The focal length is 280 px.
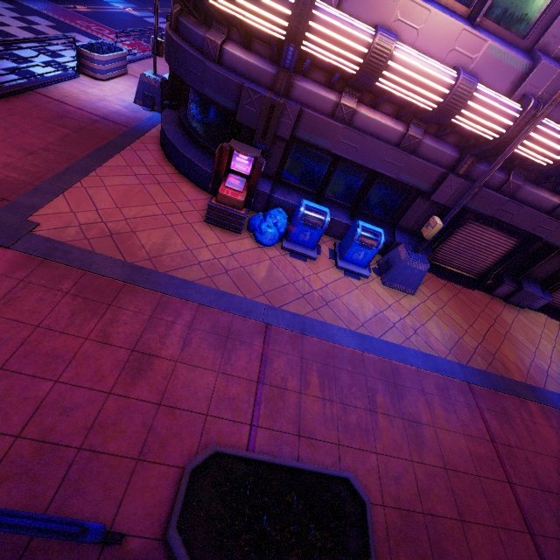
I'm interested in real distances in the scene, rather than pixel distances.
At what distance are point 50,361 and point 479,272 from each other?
480 inches

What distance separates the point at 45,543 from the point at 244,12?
8242 millimetres

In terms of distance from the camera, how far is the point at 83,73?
35.2 feet

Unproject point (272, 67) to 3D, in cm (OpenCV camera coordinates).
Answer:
(-17, -482, 636)

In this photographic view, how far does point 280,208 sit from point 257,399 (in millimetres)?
5152

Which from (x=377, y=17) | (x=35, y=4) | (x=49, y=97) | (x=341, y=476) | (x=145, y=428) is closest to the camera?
(x=341, y=476)

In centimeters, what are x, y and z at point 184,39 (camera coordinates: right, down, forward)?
(-238, -597, 696)

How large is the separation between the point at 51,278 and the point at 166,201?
334 cm

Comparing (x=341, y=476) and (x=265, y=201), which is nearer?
(x=341, y=476)

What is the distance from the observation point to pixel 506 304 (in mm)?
9898

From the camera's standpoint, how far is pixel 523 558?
438cm

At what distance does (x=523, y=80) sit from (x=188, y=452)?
30.3 feet

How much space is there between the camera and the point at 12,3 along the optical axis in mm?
13906

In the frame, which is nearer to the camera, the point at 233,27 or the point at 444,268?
the point at 233,27

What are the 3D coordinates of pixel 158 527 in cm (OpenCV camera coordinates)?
(-140, 286, 324)

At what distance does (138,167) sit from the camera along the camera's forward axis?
7.88 meters

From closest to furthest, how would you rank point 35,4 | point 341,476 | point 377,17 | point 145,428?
1. point 341,476
2. point 145,428
3. point 377,17
4. point 35,4

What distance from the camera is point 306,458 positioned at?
14.0 feet

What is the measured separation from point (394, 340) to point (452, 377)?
5.04 ft

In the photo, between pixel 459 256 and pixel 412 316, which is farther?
pixel 459 256

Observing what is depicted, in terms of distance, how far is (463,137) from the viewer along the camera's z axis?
7.04m

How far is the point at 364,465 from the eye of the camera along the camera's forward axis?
4.50m

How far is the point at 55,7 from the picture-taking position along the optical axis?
627 inches
